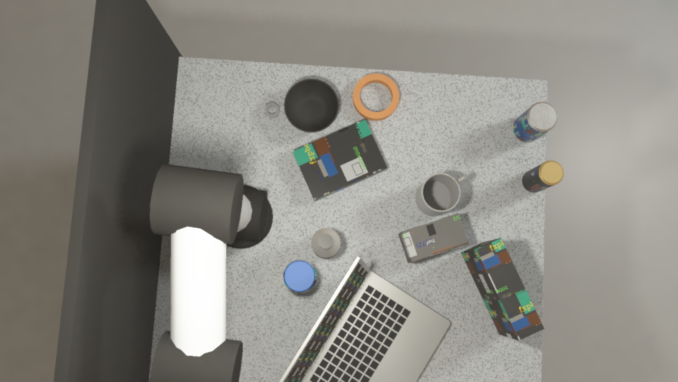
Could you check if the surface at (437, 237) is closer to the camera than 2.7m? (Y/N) Y
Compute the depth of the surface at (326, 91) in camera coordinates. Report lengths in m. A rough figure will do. 1.6m
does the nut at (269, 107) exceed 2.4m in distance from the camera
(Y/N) N
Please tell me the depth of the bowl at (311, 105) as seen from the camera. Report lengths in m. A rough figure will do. 1.6m
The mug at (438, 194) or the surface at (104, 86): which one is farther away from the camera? the mug at (438, 194)
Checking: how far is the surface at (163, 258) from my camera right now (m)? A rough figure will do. 1.5m
